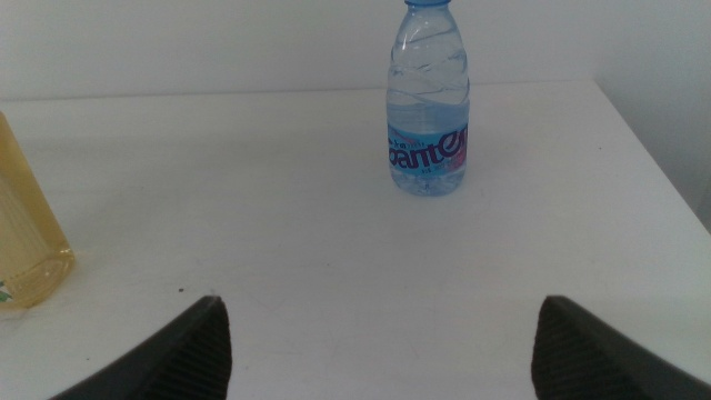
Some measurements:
how far is the yellow tea bottle away from the gripper tips
1) 8 inches 2) 12 inches
2) 12 inches
